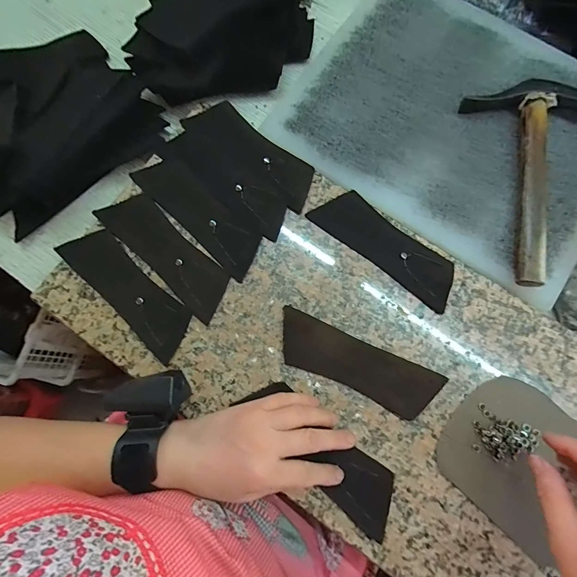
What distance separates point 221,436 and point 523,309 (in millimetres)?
325

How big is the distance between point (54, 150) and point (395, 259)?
371 millimetres

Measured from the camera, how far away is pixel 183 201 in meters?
0.361

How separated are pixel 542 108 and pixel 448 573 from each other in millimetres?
477

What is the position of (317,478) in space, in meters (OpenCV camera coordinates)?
(0.025, 0.162, 0.278)

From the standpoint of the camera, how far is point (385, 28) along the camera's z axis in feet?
1.337

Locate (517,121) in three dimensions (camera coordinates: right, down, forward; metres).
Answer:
(0.265, -0.193, 0.372)

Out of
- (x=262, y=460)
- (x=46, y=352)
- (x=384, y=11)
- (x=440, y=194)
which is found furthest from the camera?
(x=46, y=352)

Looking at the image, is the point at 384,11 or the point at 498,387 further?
the point at 384,11

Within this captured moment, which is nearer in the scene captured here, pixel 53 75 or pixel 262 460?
pixel 262 460

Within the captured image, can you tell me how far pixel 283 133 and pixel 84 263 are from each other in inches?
10.18

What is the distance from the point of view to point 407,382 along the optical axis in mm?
319

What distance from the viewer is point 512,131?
37.1 cm

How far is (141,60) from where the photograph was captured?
15.22 inches

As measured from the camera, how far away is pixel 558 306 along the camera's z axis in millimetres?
349

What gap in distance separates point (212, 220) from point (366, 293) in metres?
0.182

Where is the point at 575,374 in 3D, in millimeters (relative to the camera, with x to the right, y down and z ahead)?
(289, 87, 320)

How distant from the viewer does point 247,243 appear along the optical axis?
355mm

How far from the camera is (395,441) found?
31.2 centimetres

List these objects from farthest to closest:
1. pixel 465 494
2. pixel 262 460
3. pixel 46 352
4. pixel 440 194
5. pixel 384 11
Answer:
pixel 46 352 → pixel 384 11 → pixel 440 194 → pixel 465 494 → pixel 262 460

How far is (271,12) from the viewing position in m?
0.381

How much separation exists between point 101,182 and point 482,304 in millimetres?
454

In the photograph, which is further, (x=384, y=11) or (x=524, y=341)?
(x=384, y=11)
